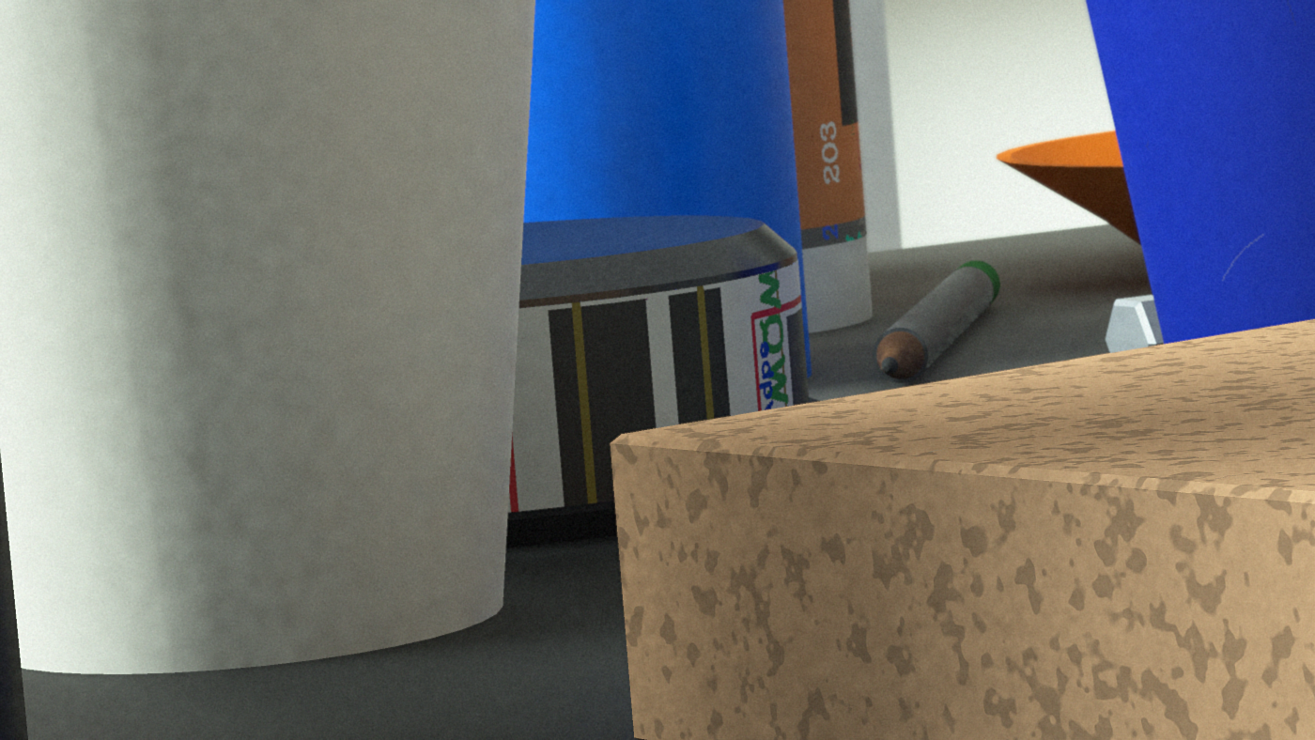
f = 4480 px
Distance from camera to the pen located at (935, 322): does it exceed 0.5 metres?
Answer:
Yep
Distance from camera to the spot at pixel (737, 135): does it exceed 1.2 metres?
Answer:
Nope
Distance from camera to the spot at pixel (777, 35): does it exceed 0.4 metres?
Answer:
Yep
